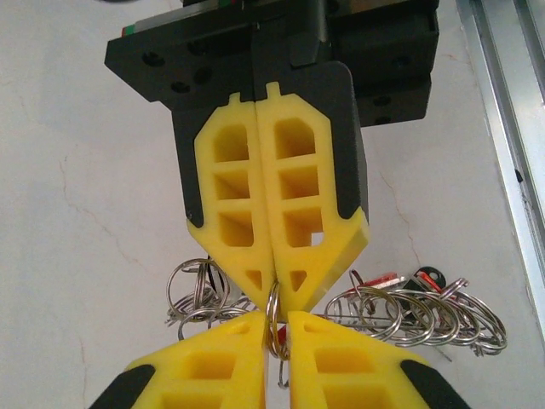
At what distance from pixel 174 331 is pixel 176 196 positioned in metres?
0.14

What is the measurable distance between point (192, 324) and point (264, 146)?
27.1 cm

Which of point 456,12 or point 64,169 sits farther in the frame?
point 64,169

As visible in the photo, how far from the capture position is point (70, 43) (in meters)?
0.49

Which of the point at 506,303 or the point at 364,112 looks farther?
the point at 506,303

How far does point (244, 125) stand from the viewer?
94 millimetres

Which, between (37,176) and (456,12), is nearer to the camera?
(456,12)

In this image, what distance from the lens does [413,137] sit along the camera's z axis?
0.922ft

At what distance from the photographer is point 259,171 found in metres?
0.09

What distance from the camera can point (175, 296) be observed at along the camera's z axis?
1.087 ft

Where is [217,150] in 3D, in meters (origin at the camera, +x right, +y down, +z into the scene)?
(-0.016, -0.016, 0.099)

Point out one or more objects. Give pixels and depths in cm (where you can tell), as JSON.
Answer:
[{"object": "keyring", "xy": [409, 313]}, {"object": "keys", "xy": [428, 277], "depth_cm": 25.2}]

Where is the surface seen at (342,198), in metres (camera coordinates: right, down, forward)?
(0.018, -0.002, 0.086)

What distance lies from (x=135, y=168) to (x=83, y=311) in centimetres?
17.0

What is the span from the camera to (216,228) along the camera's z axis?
9.8cm

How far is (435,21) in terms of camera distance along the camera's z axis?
97 millimetres

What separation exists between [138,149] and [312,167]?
35.4cm

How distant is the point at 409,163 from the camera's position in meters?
0.28
